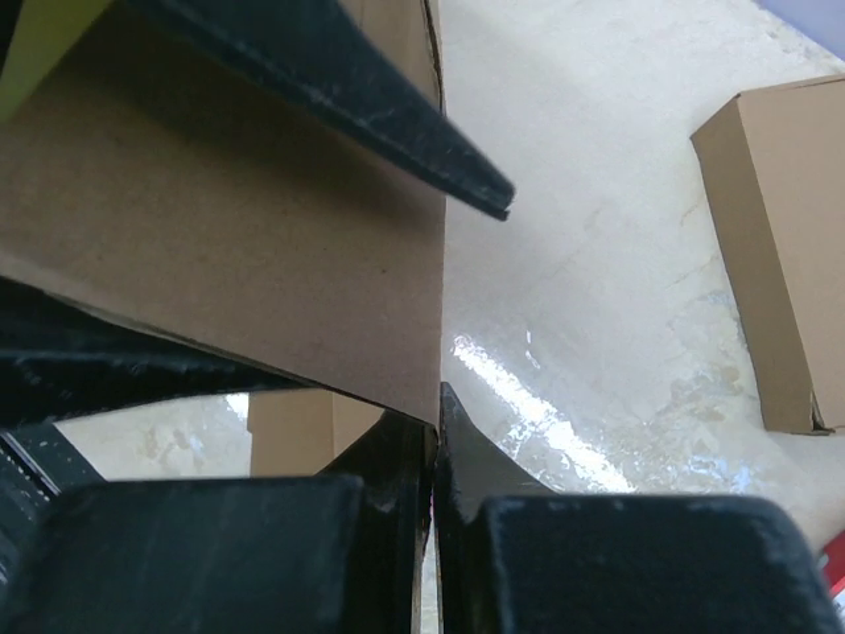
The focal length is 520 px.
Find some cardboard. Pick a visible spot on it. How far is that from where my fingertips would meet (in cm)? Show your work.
Where the fingertips would meet: at (428, 387), depth ≈ 14.9 cm
Cardboard: at (770, 151), depth ≈ 38.4 cm
Ahead = object depth - fingertip depth = 38.4 - 14.9 = 23.5 cm
Right of the fingertips ≈ 25.4 cm
Down from the fingertips ≈ -14.8 cm
Distance = √(ahead² + right² + down²) = √(23.5² + 25.4² + (-14.8)²) = 37.6 cm
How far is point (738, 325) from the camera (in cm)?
42.6
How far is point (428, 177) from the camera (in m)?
0.069
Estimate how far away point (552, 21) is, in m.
0.478
